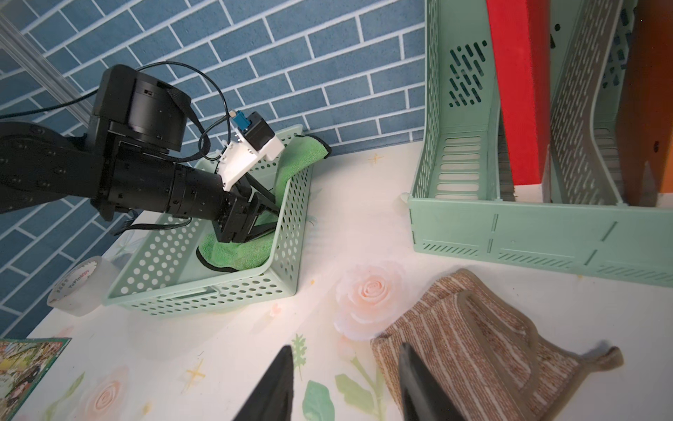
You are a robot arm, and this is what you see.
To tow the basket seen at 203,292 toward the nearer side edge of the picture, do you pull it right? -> no
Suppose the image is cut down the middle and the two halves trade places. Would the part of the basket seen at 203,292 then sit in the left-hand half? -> no
